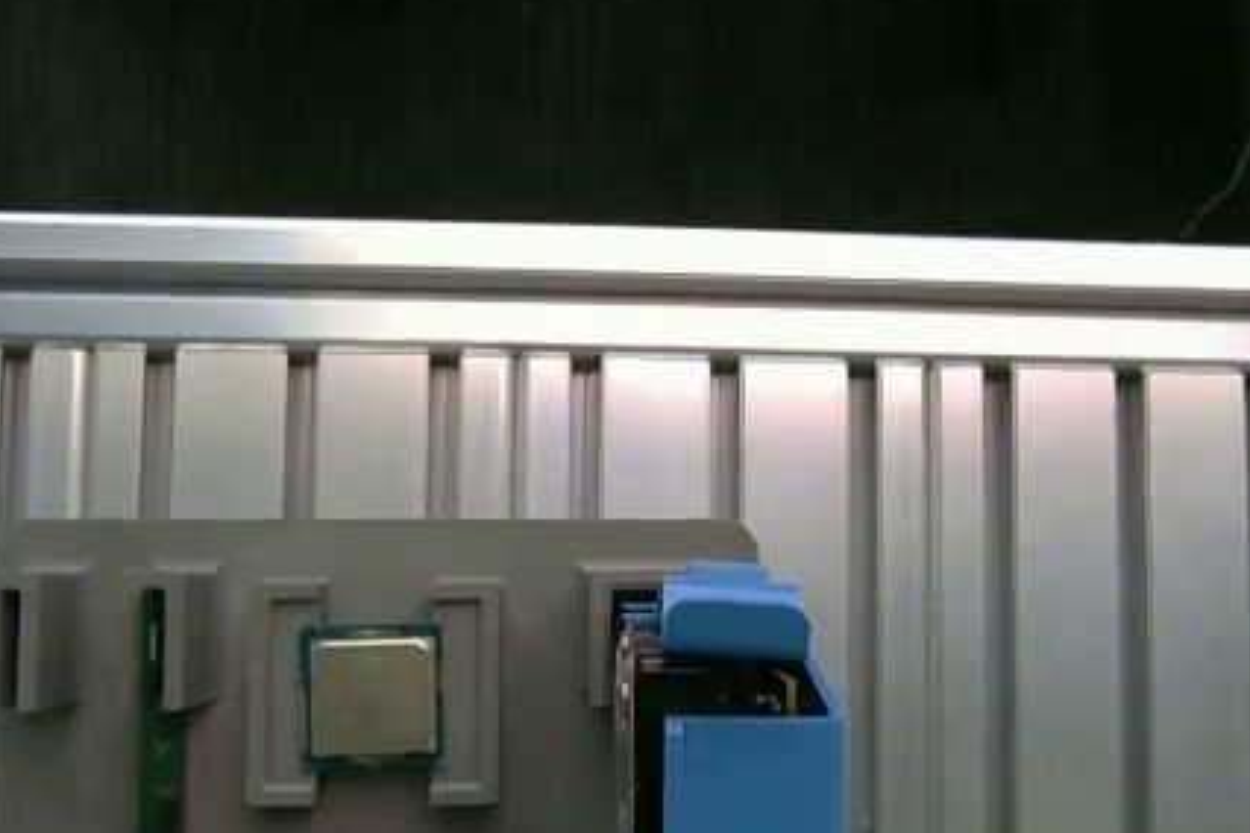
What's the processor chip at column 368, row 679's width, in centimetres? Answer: 3.4 centimetres
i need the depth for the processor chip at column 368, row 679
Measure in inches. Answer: 11.9 inches
